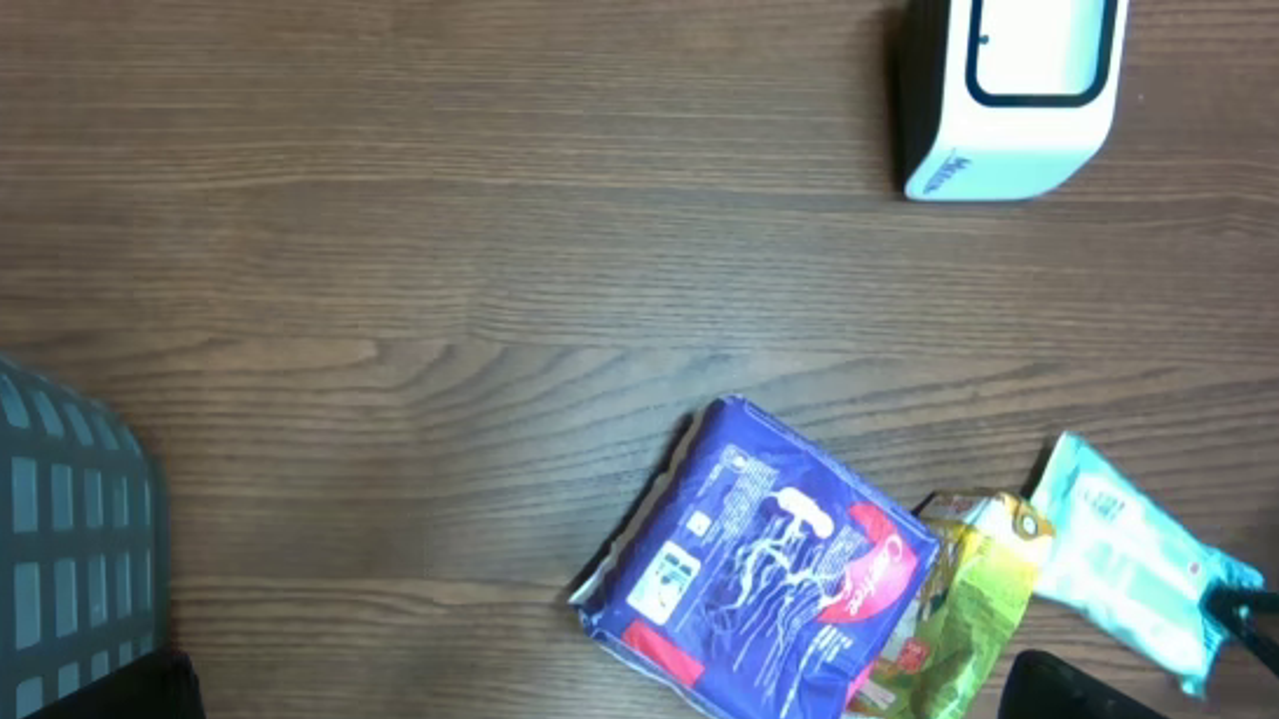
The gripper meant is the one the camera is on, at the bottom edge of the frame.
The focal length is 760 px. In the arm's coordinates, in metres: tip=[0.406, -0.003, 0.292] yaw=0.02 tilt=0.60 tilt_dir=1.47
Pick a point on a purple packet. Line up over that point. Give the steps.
Purple packet: at (748, 593)
Where the gripper would land: (538, 568)
Offset right in the picture ≈ 0.092 m
Offset up in the picture ≈ -0.008 m
Picture right, in the arm's axes = (cos(yaw), sin(yaw)) = (cos(0.02), sin(0.02)) = (1.000, 0.020)
Picture up, in the arm's axes = (-sin(yaw), cos(yaw)) = (-0.020, 1.000)
Move = offset right × picture right + offset up × picture up = 0.092 × (1.000, 0.020) + (-0.008) × (-0.020, 1.000) = (0.092, -0.006) m
New position = tip + move = (0.406, -0.003) + (0.092, -0.006) = (0.498, -0.009) m
Length of the move = √(0.092² + (-0.006)²) = 0.092 m
Lined up to begin with (within 0.02 m)? 0.092 ≥ 0.02, so no
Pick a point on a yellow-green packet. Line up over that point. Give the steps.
Yellow-green packet: at (903, 715)
Where the gripper would land: (538, 568)
Offset right in the picture ≈ 0.164 m
Offset up in the picture ≈ -0.062 m
Picture right, in the arm's axes = (cos(yaw), sin(yaw)) = (cos(0.02), sin(0.02)) = (1.000, 0.020)
Picture up, in the arm's axes = (-sin(yaw), cos(yaw)) = (-0.020, 1.000)
Move = offset right × picture right + offset up × picture up = 0.164 × (1.000, 0.020) + (-0.062) × (-0.020, 1.000) = (0.165, -0.059) m
New position = tip + move = (0.406, -0.003) + (0.165, -0.059) = (0.571, -0.062) m
Length of the move = √(0.165² + (-0.059)²) = 0.175 m
Lined up to begin with (within 0.02 m)? 0.175 ≥ 0.02, so no
